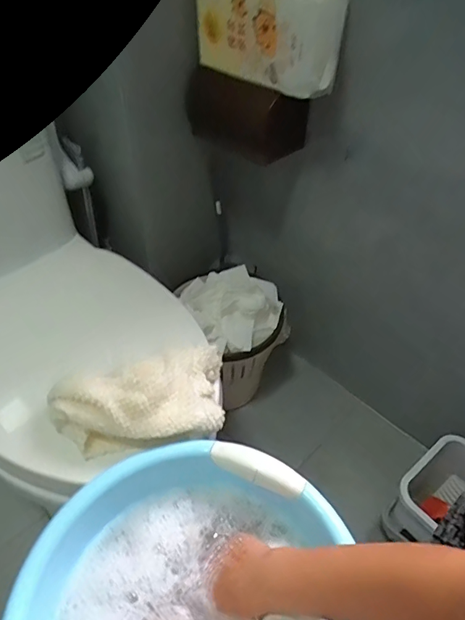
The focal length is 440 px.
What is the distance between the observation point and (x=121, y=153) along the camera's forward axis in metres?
0.913

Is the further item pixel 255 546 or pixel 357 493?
pixel 357 493

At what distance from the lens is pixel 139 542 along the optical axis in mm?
513

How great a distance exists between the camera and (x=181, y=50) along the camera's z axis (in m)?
0.783

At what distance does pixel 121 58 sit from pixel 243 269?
0.473 metres

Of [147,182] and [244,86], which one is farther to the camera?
[147,182]

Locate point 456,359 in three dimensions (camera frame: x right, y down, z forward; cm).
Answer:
(45.4, 10.2, 91.0)

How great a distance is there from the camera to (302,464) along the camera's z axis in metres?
1.046

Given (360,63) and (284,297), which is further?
(284,297)

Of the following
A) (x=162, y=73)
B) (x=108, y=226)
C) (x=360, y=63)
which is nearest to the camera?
(x=360, y=63)

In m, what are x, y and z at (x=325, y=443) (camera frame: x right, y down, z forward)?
(0.221, 0.317, 1.060)

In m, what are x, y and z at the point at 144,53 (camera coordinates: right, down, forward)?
(-0.158, -0.461, 0.791)

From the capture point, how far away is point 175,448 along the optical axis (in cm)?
54.6

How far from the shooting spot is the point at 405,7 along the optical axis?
1.910ft

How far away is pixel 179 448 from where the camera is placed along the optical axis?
545 mm

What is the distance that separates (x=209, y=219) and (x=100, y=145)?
0.925 ft

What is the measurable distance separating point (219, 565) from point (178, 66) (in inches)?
31.31

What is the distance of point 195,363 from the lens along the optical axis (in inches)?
23.13

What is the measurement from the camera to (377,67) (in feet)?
2.285

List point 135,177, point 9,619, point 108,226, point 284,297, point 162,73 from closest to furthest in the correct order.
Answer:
point 9,619 → point 162,73 → point 135,177 → point 108,226 → point 284,297

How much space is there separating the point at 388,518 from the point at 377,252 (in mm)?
537

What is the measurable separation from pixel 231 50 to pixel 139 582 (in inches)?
30.59

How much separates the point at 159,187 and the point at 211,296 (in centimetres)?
27.2
